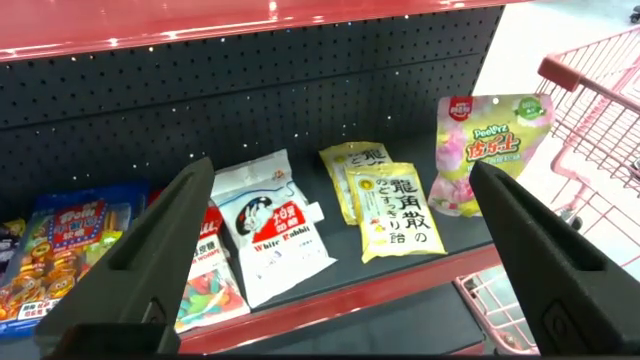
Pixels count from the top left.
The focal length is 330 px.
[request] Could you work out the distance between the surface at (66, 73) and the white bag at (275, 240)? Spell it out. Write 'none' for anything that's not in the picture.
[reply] thirty-six centimetres
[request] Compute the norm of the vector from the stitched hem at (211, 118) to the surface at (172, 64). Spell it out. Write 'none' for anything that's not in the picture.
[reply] none
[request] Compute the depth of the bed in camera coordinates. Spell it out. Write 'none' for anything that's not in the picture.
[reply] none
